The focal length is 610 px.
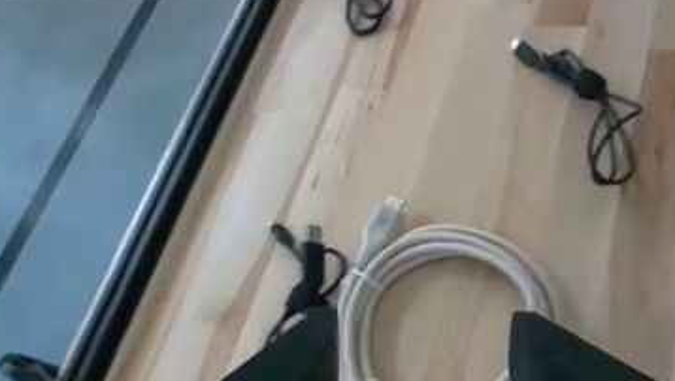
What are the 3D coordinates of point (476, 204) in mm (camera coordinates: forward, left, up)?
(407, -93, -10)

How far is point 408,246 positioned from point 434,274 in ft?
0.082

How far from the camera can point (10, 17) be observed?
2614mm

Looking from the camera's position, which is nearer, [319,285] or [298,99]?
[319,285]

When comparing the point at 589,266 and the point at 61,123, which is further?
the point at 61,123

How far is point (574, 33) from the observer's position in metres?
0.449

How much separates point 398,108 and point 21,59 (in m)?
2.368

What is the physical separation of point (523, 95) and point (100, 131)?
185.8 cm

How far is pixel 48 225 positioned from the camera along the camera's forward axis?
1925 millimetres

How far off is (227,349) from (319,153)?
162 millimetres

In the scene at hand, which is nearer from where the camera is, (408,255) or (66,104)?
(408,255)

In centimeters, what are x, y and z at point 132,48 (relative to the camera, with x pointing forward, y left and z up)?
(221.6, 70.8, 49.0)

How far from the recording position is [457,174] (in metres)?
0.424

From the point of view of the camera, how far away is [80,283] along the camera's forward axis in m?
1.753

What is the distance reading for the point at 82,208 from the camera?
190.7 cm

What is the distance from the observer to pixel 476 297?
1.226 ft

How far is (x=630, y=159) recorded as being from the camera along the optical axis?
37.9cm
